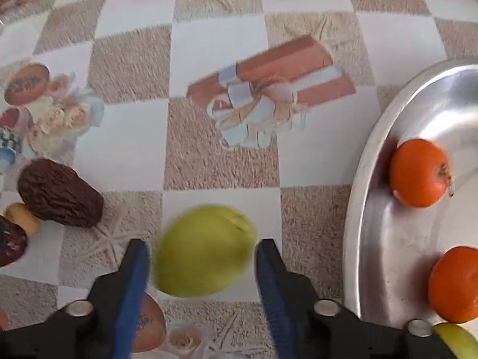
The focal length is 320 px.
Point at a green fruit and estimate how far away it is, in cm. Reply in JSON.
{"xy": [204, 249], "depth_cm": 12.8}
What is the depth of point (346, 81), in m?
0.182
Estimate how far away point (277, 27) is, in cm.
20.3
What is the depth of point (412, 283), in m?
0.137
